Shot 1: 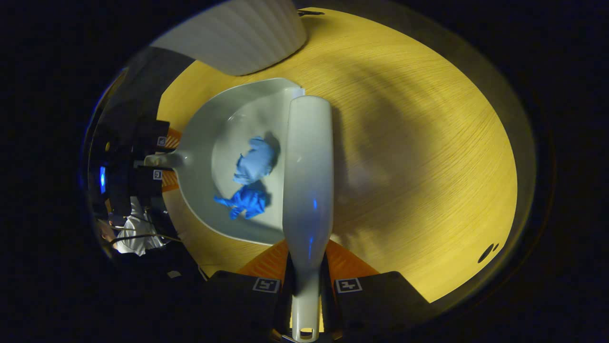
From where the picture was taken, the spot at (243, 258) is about 19.8 centimetres away.
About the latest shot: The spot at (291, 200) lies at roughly 10.2 centimetres from the camera.
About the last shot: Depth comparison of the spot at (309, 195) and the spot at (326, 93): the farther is the spot at (326, 93).
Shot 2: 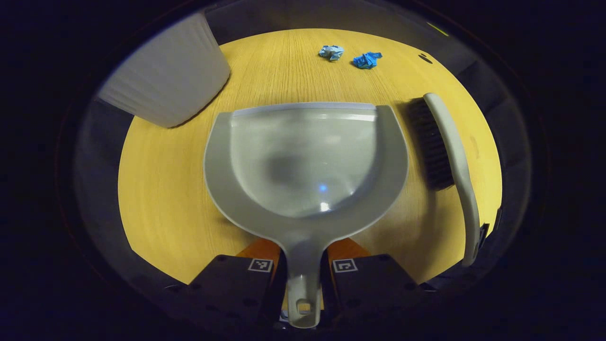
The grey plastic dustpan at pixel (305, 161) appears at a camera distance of 15.0 centimetres.
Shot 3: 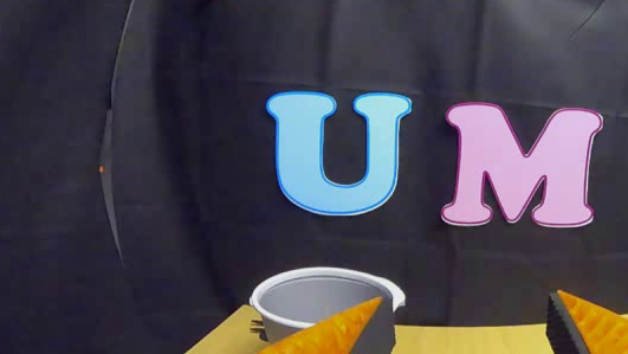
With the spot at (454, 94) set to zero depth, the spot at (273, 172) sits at 12.9 centimetres.
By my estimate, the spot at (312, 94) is 58.9 centimetres from the camera.
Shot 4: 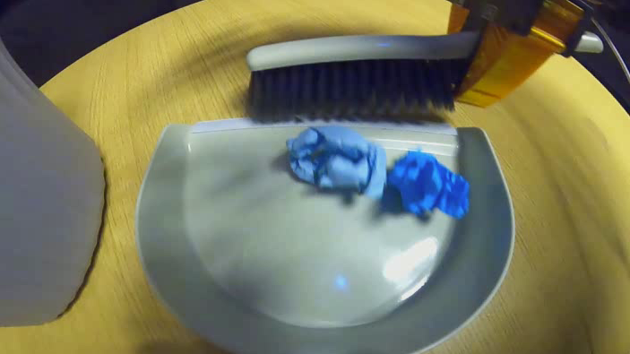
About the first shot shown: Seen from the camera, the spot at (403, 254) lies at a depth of 12.8 centimetres.
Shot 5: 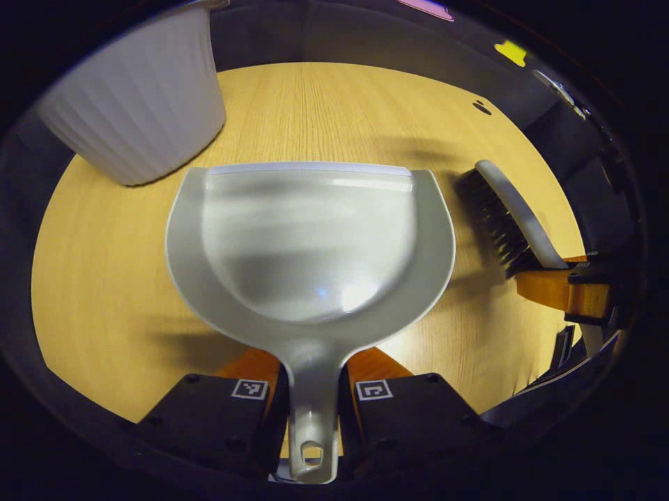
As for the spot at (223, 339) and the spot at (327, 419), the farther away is the spot at (223, 339).
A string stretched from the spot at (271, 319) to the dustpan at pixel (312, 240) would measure 6.5 centimetres.
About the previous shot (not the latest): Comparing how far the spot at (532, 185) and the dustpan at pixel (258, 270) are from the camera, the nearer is the dustpan at pixel (258, 270).
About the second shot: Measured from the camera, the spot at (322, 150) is 15.1 centimetres away.
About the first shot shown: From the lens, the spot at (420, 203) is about 12.5 centimetres away.
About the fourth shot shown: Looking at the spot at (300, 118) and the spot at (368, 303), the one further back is the spot at (300, 118).
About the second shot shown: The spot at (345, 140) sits 15.0 centimetres from the camera.
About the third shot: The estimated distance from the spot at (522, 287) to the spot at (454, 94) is 36.9 centimetres.
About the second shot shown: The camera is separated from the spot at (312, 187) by 14.7 centimetres.
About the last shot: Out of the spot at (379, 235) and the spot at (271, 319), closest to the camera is the spot at (271, 319).
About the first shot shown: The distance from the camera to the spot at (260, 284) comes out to 6.0 centimetres.
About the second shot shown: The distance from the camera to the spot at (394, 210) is 14.6 centimetres.
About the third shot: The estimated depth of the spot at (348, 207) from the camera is 61.6 centimetres.
